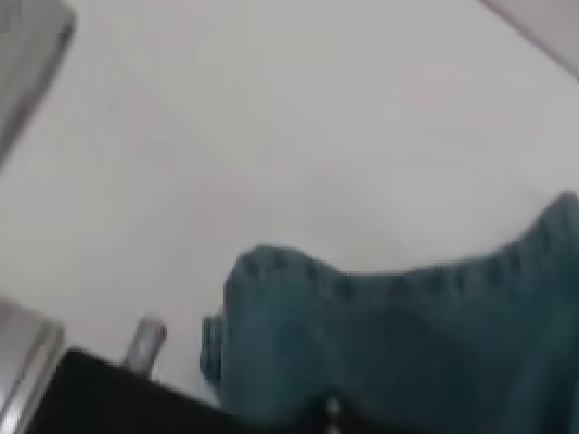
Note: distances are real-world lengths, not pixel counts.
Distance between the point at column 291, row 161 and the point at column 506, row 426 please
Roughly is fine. About 7 inches.
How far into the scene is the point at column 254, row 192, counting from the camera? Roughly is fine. About 24 inches.
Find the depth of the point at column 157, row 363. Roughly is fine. About 22 inches.
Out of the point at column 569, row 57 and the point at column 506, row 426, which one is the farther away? The point at column 569, row 57.
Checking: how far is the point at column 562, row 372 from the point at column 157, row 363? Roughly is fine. About 7 inches.
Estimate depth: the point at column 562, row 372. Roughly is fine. About 20 inches.
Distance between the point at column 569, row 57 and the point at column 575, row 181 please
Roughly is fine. About 3 inches.
